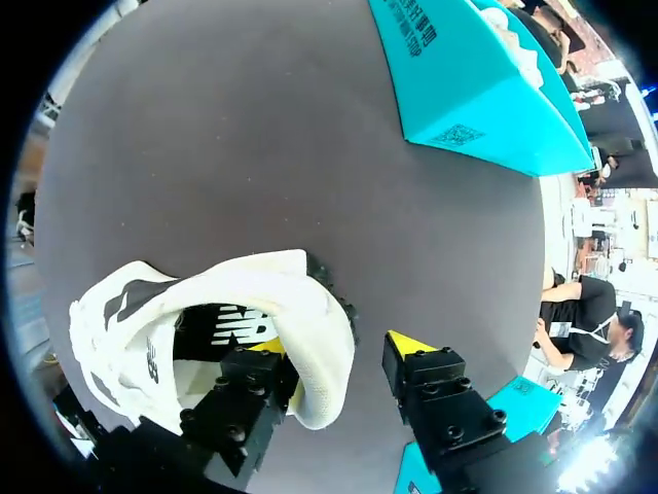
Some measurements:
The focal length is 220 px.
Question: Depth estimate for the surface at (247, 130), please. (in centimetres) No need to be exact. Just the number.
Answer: 15

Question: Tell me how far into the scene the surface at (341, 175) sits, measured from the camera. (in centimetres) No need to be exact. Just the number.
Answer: 18

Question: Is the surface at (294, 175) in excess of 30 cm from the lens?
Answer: No.

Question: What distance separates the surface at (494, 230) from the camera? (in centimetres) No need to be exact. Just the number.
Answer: 23

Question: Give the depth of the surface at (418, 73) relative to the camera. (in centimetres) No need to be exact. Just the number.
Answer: 14

